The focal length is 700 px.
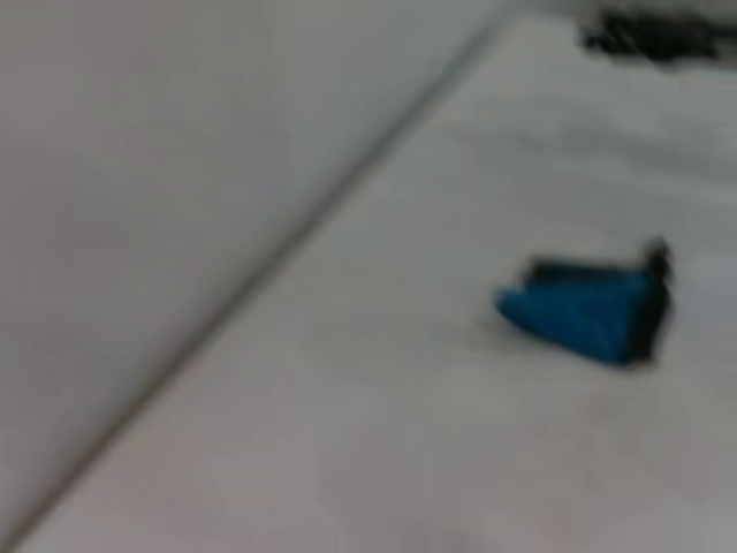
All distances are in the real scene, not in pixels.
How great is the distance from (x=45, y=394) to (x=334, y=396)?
0.17m

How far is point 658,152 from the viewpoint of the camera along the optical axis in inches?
26.16

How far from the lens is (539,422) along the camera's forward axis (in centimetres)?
44.6

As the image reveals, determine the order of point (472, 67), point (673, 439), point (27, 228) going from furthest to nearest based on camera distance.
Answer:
1. point (472, 67)
2. point (673, 439)
3. point (27, 228)

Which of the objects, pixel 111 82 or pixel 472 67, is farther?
pixel 472 67

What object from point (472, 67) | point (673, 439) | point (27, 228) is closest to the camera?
point (27, 228)

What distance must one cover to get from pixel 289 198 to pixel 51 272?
216mm

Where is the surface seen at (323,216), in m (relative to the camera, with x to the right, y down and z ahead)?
(-0.033, -0.055, 0.604)

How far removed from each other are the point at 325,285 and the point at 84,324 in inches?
7.52

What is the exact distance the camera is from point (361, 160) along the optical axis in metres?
0.65

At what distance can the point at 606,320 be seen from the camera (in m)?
0.49

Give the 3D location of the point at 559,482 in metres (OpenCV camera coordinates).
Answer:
(0.117, 0.119, 0.416)

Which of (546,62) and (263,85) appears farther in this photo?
(546,62)

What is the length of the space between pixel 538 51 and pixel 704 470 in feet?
1.80

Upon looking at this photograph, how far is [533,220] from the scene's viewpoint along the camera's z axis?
595 mm

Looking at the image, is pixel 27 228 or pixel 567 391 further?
pixel 567 391

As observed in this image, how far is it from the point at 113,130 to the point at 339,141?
0.802 feet

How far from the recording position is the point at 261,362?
19.10 inches

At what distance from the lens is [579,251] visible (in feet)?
1.86

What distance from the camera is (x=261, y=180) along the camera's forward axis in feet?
1.68

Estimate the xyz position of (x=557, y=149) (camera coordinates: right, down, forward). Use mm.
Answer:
(188, -124, 671)

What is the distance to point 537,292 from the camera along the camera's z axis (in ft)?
1.61

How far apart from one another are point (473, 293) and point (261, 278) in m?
0.16
